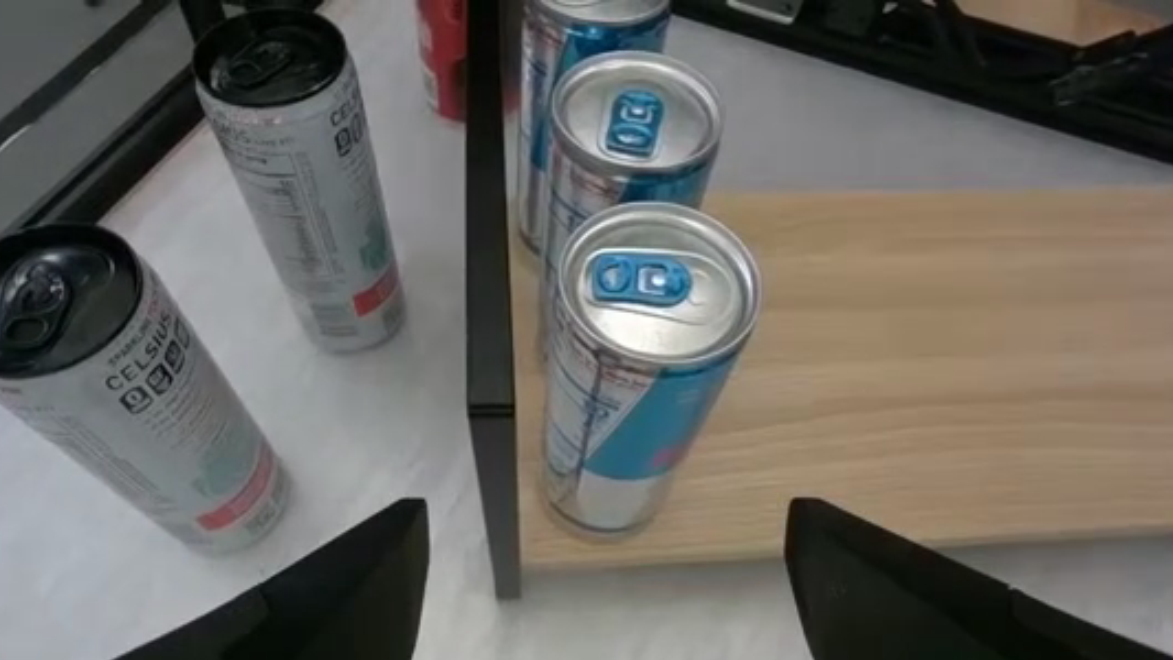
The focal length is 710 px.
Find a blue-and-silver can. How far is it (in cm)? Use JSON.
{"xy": [659, 284], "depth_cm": 18.1}
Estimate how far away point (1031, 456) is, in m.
0.307
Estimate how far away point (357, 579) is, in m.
0.077
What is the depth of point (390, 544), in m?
0.087
